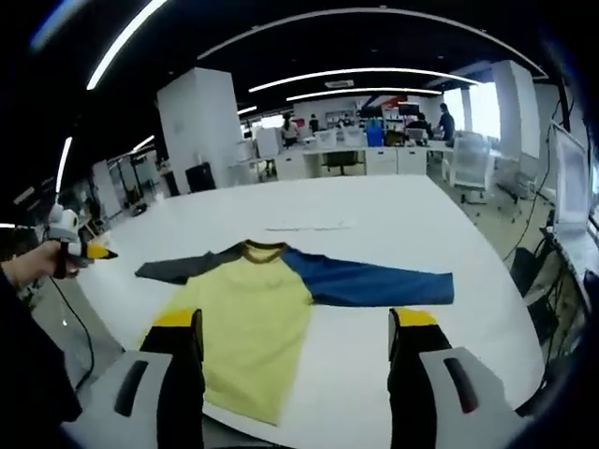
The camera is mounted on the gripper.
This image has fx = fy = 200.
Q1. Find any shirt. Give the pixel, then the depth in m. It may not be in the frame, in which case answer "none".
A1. (248, 327), 0.33 metres

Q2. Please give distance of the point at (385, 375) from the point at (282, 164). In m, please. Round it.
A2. approx. 2.57 metres

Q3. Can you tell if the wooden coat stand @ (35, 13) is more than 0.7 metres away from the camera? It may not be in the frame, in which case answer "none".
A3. none

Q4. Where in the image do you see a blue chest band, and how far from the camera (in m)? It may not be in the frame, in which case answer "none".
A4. none

